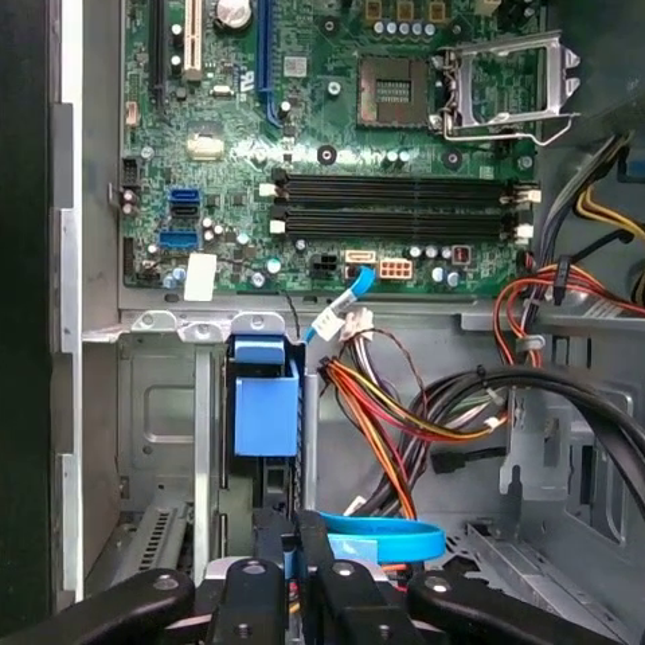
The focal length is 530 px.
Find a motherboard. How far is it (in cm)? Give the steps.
Pixel: (289, 155)
Endpoints: (123, 141), (534, 148)
Apparent size = sqrt((534 - 123)**2 + (148 - 141)**2) = 411 px
Real size ~ 24.5 cm
Depth = focal length * real size / apparent size = 530 * 24.5 / 411 = 31.6 cm
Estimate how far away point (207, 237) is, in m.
0.306
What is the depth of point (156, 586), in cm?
10.3
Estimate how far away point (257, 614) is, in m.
0.093
